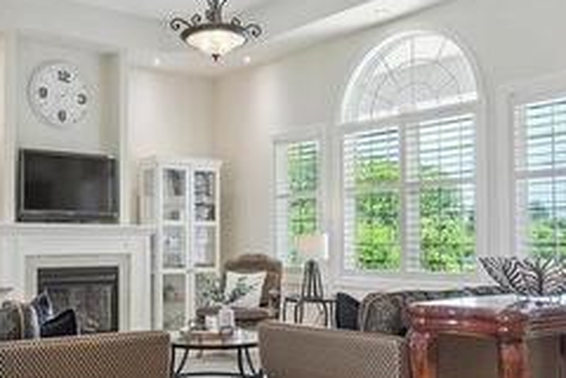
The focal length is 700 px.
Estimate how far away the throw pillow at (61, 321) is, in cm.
330.1
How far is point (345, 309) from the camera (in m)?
3.352
